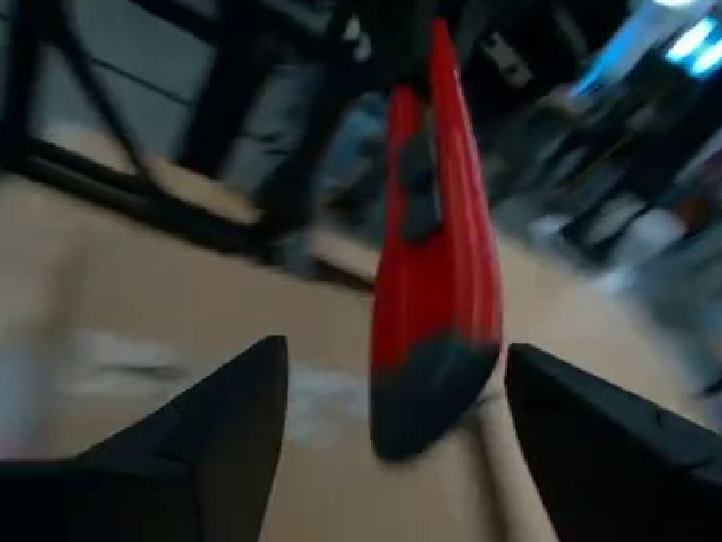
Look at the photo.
**Question:** The point at (29, 246): how much farther than the point at (659, 451)?
**Answer:** approx. 56 cm

**Question:** Tell me: the point at (142, 190) or the point at (70, 333), which is nearer the camera?
**Answer:** the point at (70, 333)

**Question:** Estimate the camera's range to the point at (282, 483).
**Answer:** approx. 56 cm

**Question:** What's the depth to the point at (442, 507)?
**Answer:** approx. 65 cm

**Question:** Not the pixel distance, the real one: how far is the point at (29, 246) from the point at (528, 530)?
**Answer:** approx. 74 cm

